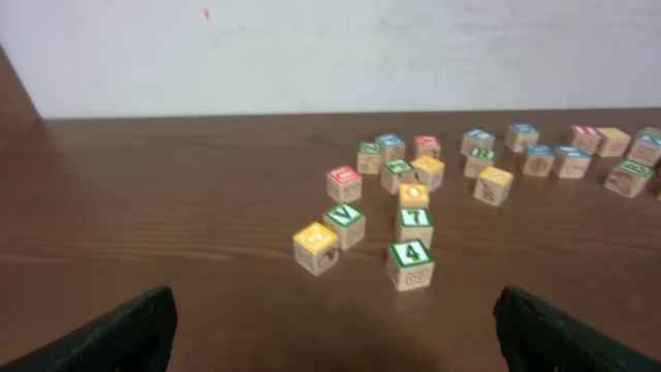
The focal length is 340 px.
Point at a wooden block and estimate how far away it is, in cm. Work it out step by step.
Pixel: (315, 239)
Opposite edges: (304, 229), (329, 267)
Span in the image = √((329 - 304)² + (267 - 229)²) = 45 px
Real span ≈ 4.1 cm
Distance from the camera = focal length · real span / span in the image = 340 · 4.1 / 45 = 31.0 cm
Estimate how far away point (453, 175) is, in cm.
43.7
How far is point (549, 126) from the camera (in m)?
0.551
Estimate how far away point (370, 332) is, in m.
0.259
